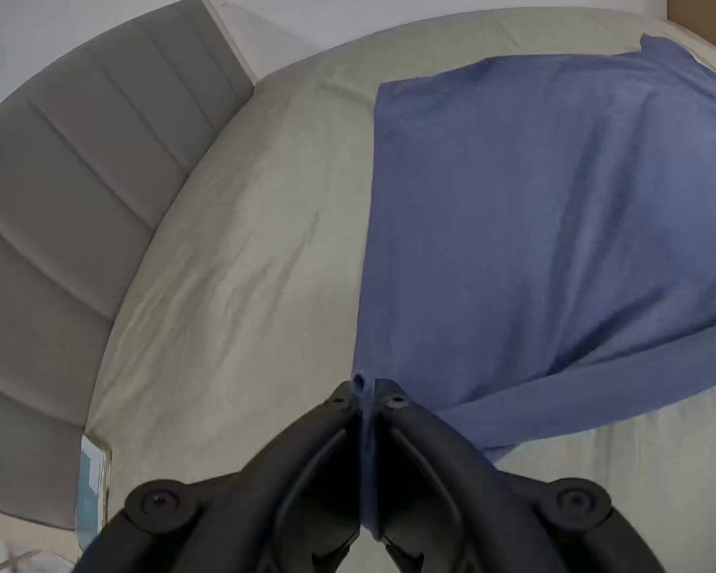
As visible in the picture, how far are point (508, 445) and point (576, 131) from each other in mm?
238

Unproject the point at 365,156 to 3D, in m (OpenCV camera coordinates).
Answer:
(0.007, -0.131, 0.277)

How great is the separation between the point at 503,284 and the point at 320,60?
81.3 centimetres

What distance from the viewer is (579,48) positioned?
265 mm

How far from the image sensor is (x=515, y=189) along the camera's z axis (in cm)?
18.1

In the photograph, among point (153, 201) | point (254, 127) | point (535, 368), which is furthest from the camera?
point (254, 127)

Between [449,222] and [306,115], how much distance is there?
34.9 centimetres

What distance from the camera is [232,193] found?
1.180 ft

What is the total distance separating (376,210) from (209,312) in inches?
6.87

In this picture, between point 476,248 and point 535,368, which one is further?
point 476,248

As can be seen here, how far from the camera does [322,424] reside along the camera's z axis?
0.083 metres

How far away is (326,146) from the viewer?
32.2cm

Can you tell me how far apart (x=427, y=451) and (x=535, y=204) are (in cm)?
17.2

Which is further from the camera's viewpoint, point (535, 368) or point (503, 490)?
point (535, 368)

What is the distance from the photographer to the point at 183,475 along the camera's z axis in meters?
0.172

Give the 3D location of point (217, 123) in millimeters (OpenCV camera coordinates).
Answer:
(-320, -358, 547)

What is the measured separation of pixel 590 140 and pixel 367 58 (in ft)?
1.714

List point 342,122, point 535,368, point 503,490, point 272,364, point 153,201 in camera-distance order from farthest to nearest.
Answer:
point 153,201 > point 342,122 > point 272,364 > point 535,368 > point 503,490

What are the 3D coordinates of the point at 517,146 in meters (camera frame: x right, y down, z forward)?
(0.129, -0.111, 0.197)

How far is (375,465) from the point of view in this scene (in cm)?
9.1

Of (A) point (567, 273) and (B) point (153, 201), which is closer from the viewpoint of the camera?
(A) point (567, 273)

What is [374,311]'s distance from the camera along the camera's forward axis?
7.21 inches

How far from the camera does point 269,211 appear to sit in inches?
11.56
